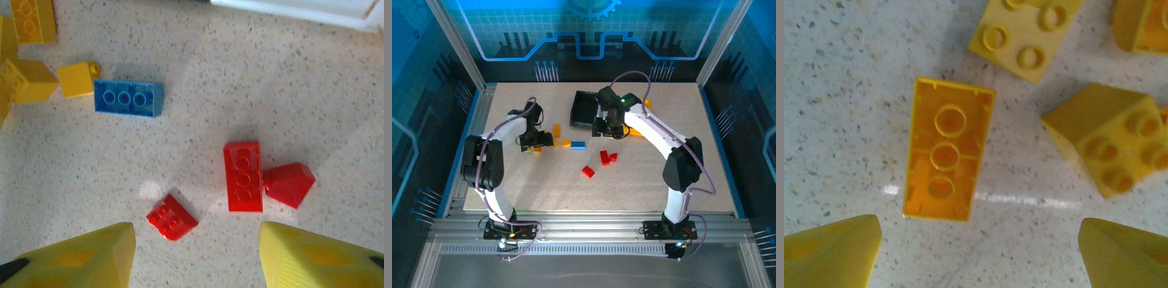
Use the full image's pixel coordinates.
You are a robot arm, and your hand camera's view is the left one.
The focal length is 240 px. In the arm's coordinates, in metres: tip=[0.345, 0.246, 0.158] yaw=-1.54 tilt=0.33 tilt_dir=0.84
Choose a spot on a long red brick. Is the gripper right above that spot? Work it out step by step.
Long red brick: at (243, 176)
Going straight down, the gripper lands at: (229, 153)
Offset right in the image ~ 0.013 m
Offset up in the image ~ -0.020 m
Image right, in the arm's axes = (cos(yaw), sin(yaw)) = (cos(-1.54), sin(-1.54)) = (0.031, -1.000)
Image up, in the arm's axes = (-sin(yaw), cos(yaw)) = (1.000, 0.031)
Move = offset right * image right + offset up * image up = 0.013 * (0.031, -1.000) + (-0.020) * (1.000, 0.031) = (-0.020, -0.014) m
Goal = tip + move = (0.345, 0.246) + (-0.020, -0.014) = (0.325, 0.232) m
Distance to move = sqrt((-0.020)**2 + (-0.014)**2) = 0.024 m
Lined up (within 0.02 m)? 0.024 >= 0.02, so no
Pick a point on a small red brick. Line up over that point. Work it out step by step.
Small red brick: at (172, 217)
Going straight down, the gripper lands at: (229, 153)
Offset right in the image ~ -0.058 m
Offset up in the image ~ -0.074 m
Image right, in the arm's axes = (cos(yaw), sin(yaw)) = (cos(-1.54), sin(-1.54)) = (0.031, -1.000)
Image up, in the arm's axes = (-sin(yaw), cos(yaw)) = (1.000, 0.031)
Move = offset right * image right + offset up * image up = -0.058 * (0.031, -1.000) + (-0.074) * (1.000, 0.031) = (-0.076, 0.056) m
Goal = tip + move = (0.345, 0.246) + (-0.076, 0.056) = (0.269, 0.302) m
Distance to move = sqrt((-0.076)**2 + 0.056**2) = 0.094 m
Already lined up (within 0.02 m)? 0.094 >= 0.02, so no
